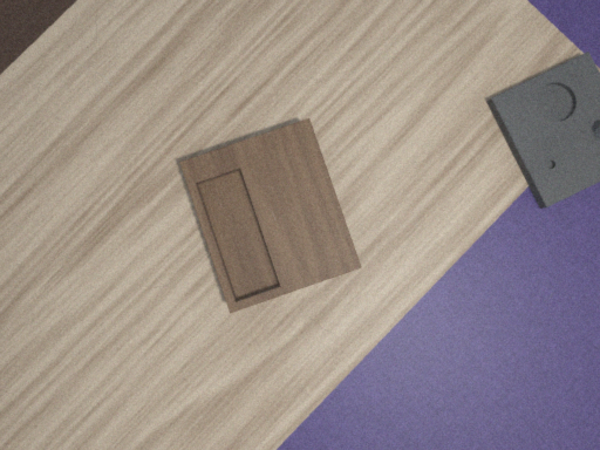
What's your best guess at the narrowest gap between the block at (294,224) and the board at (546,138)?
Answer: 5 inches
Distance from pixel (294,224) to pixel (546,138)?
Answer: 8 inches
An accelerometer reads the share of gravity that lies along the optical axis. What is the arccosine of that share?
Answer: 3 deg
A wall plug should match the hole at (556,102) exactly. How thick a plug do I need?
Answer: 1 inch
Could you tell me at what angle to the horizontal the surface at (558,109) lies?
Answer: 0 deg
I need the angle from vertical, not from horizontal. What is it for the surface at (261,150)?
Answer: 90 deg
